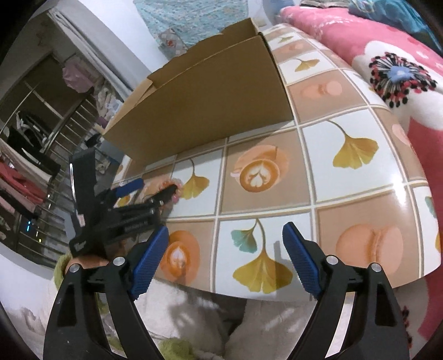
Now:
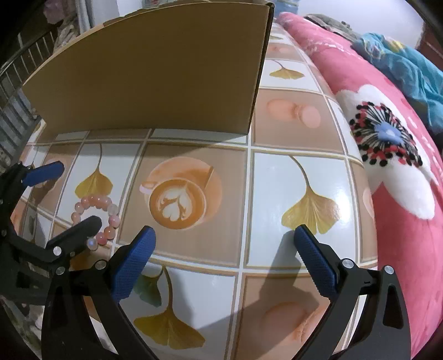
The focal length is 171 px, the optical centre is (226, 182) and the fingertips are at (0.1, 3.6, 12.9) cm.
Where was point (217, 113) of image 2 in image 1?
[267, 112]
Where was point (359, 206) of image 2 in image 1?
[391, 138]
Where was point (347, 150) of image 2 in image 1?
[369, 101]
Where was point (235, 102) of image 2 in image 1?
[274, 100]
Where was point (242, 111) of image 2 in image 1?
[283, 105]
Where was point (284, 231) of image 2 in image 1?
[337, 170]
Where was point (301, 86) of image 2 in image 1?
[320, 69]
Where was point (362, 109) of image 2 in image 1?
[373, 65]
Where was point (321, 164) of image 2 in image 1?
[351, 117]
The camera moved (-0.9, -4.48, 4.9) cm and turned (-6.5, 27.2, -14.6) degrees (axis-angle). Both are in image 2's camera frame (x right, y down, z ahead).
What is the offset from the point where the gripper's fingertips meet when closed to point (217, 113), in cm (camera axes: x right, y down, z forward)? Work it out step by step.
Match in image 1: (267, 112)
Lens distortion: too large to triangulate
Estimated depth: about 12.8 cm
Right of the camera: about -0.7 cm
Down from the camera: about -5.4 cm
Offset = (right, down, depth) - fingertips = (-0.7, -5.4, 12.8) - (0.1, 3.6, 12.9) = (-0.8, -9.0, -0.1) cm
Is that point where the fingertips would close? no
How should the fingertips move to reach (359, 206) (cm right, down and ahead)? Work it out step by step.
Match in image 1: (391, 138)
Lens distortion: too large to triangulate
Estimated depth: about 11.1 cm
Right of the camera: about 11.2 cm
Down from the camera: about 2.1 cm
Offset = (right, down, depth) - fingertips = (11.2, 2.1, 11.1) - (0.1, 3.6, 12.9) = (11.1, -1.5, -1.8) cm
Is that point where the fingertips would close? no
